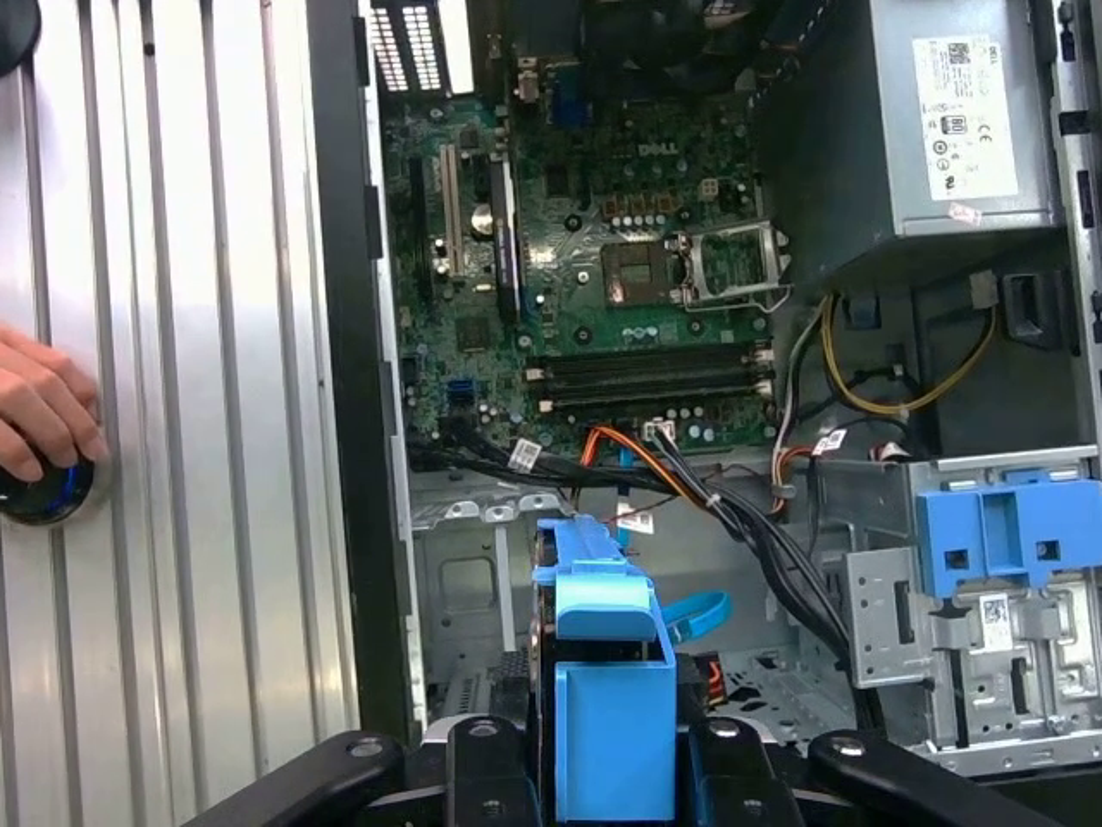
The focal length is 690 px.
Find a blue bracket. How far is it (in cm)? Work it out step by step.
Location: (1027, 529)
Endpoints: (1006, 484), (1017, 578)
Span in pixels = √((1017 − 1006)² + (578 − 484)²) = 95 px
True span ≈ 4.2 cm
Distance from the camera = focal length × true span / span in pixels = 690 × 4.2 / 95 = 30.5 cm
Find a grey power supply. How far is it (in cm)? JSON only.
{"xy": [908, 167], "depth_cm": 31.7}
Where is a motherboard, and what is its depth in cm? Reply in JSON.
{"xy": [582, 257], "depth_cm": 45.0}
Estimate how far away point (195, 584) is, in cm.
44.8
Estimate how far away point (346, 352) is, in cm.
28.4
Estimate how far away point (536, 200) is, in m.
0.45
